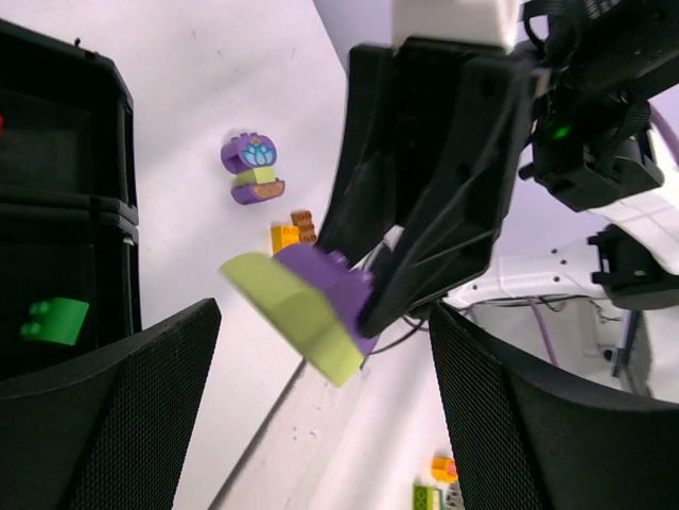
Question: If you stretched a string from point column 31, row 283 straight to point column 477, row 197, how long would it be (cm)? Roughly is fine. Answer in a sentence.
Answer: Between point column 31, row 283 and point column 477, row 197, the distance is 33 centimeters.

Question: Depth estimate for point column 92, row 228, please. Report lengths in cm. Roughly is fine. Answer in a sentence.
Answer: In this image, the depth of point column 92, row 228 is roughly 31 centimeters.

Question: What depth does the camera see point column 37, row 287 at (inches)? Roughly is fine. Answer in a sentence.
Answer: Seen from the camera, point column 37, row 287 lies at a depth of 13 inches.

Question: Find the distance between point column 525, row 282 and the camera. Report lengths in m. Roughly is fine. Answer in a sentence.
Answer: Measured from the camera, point column 525, row 282 is 0.51 meters away.

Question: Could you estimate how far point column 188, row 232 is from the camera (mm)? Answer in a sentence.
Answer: The depth of point column 188, row 232 is 442 millimeters.

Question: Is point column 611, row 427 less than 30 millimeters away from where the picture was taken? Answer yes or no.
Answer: no

